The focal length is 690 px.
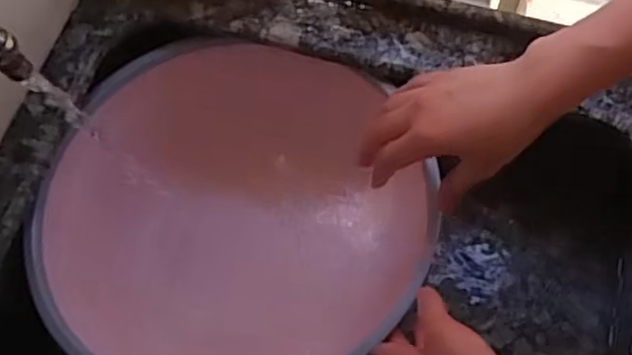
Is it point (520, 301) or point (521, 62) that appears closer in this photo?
point (521, 62)

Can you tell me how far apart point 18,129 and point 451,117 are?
341 millimetres

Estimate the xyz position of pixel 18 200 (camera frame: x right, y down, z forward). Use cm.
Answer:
(-22.1, 1.8, 54.9)

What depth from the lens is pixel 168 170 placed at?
688mm

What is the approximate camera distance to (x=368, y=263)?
660 millimetres

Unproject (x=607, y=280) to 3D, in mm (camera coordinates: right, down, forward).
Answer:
(279, 99, 632)

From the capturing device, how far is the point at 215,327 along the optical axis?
638mm

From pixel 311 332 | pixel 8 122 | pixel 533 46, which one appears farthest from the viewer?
pixel 311 332

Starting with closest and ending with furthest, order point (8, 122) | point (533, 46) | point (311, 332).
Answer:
1. point (533, 46)
2. point (8, 122)
3. point (311, 332)

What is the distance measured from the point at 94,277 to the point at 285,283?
0.554 feet

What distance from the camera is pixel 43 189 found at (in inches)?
22.35

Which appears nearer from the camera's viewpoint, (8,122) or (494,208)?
(8,122)

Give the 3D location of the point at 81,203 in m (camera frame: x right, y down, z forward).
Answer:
(-0.210, 0.024, 0.654)

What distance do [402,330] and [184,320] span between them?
0.220m

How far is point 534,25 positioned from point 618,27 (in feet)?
0.580

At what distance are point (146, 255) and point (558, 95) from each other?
1.335 feet

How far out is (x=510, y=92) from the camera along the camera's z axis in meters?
0.430

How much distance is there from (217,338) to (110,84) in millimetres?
241

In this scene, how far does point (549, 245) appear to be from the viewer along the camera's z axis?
650 mm

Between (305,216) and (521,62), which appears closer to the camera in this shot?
(521,62)

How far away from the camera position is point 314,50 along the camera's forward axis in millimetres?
590

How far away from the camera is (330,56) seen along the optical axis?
590mm

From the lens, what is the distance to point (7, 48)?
412 mm
